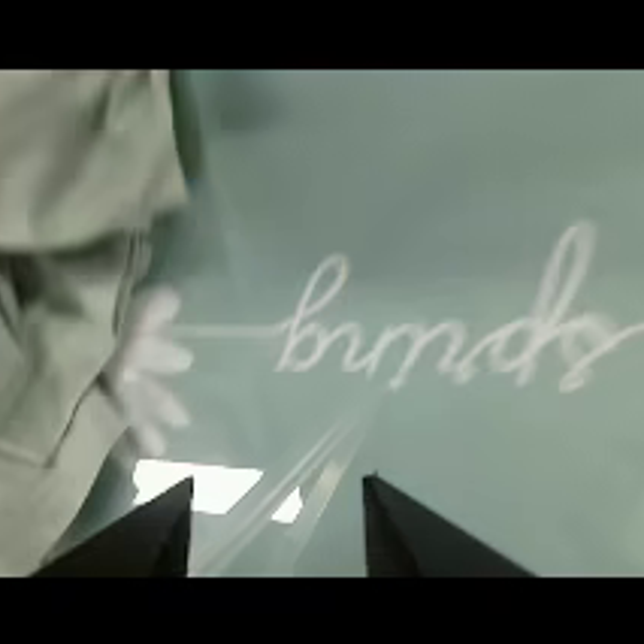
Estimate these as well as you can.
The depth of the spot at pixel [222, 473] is 27.5cm.
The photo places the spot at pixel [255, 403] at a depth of 25.7cm.
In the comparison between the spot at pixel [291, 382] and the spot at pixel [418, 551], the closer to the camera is the spot at pixel [418, 551].
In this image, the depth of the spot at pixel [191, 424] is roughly 27.3cm.
